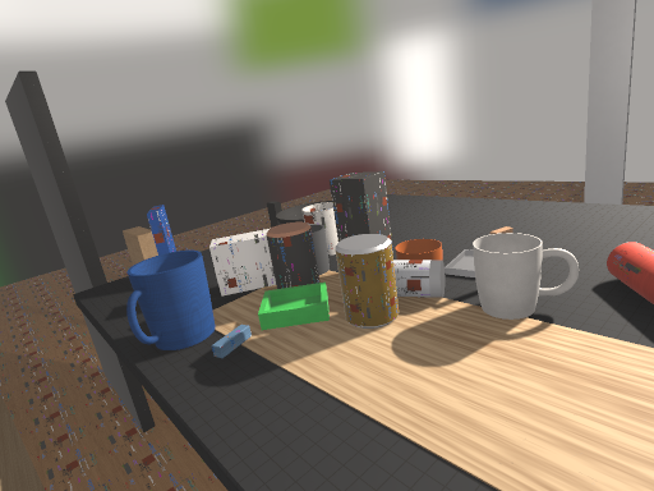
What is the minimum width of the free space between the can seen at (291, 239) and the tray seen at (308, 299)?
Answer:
1.1cm
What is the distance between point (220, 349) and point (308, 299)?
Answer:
16.4cm
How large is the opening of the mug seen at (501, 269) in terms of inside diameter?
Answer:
7.5cm
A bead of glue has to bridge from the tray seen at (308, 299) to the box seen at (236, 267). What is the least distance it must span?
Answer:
8.1cm
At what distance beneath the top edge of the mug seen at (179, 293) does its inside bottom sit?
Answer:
10.9cm
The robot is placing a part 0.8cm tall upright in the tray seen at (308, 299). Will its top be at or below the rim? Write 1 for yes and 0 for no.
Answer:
1
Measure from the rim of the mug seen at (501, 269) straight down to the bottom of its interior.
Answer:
8.7cm
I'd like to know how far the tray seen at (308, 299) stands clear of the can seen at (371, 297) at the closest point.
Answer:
2.3cm
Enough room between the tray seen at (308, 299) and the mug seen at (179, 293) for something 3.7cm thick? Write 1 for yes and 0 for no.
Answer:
1
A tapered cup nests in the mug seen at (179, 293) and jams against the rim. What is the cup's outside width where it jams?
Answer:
9.0cm
